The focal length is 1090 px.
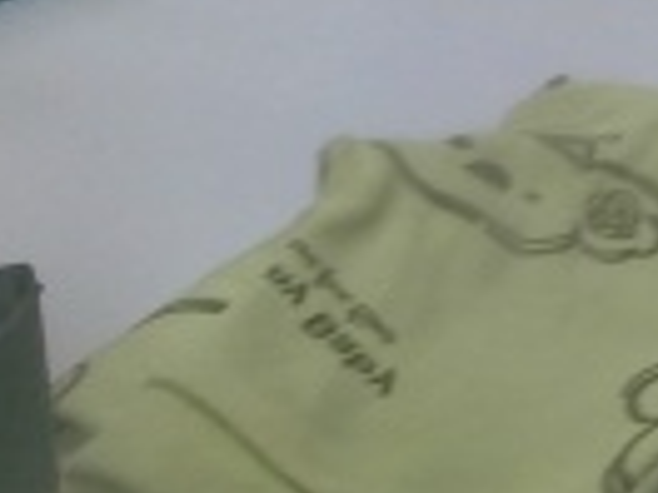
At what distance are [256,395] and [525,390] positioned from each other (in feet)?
0.18

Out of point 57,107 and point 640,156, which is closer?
point 640,156

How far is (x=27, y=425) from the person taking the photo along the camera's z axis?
3.48 inches

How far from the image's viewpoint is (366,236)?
9.19 inches

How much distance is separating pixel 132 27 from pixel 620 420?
33.6 centimetres

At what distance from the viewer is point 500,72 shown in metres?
0.40

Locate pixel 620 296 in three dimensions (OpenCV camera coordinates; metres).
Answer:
(0.065, 0.011, 0.235)

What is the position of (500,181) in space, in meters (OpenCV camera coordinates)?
(0.043, -0.016, 0.265)

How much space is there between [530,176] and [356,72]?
15.6cm

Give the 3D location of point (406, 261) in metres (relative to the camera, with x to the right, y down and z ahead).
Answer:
(0.017, 0.003, 0.231)

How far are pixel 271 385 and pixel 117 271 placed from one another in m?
0.12

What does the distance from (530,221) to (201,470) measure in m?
0.11

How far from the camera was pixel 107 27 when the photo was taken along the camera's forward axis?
0.48m

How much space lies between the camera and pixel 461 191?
25.3cm

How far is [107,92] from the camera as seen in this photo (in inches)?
16.40

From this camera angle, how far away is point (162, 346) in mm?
211

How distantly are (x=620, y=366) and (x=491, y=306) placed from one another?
0.099 ft

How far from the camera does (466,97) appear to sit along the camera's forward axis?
0.38 metres

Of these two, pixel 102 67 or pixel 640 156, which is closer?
pixel 640 156

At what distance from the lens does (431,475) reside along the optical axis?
7.52 inches
